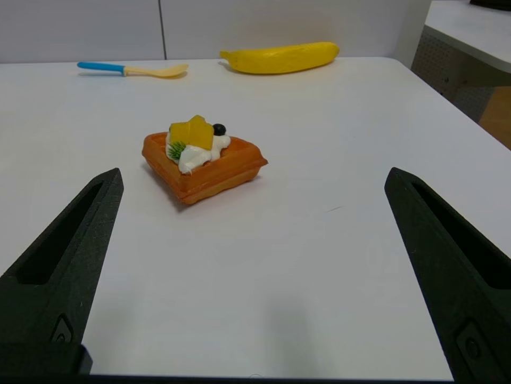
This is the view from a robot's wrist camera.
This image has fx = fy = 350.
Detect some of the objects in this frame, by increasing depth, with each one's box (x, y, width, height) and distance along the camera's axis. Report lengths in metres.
1. yellow banana: [220, 42, 120, 32]; 0.525 m
2. blue and yellow spoon: [77, 62, 111, 16]; 0.537 m

